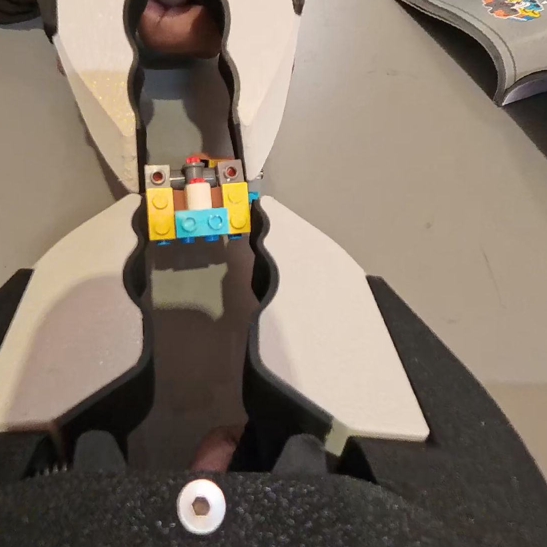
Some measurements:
1. What's the spatial distance between point (91, 2) and point (283, 139) (centimeters)? Roughly is fine. Just the number.
12
2. Which has the larger depth value, point (152, 251) or point (377, 517)?
point (152, 251)
3. What depth does the camera see point (236, 191) at (centimeters)? Roughly is fine. Just the number.
12
4. From where the camera stands, is point (476, 397) or point (493, 392) closer?
point (476, 397)
5. what is distance between point (476, 397) and point (152, 251)
I need it in centimeters. Roughly is fine. Just the number.
14
6. Which one is deeper in the image, point (283, 139) or point (91, 2)?
point (283, 139)
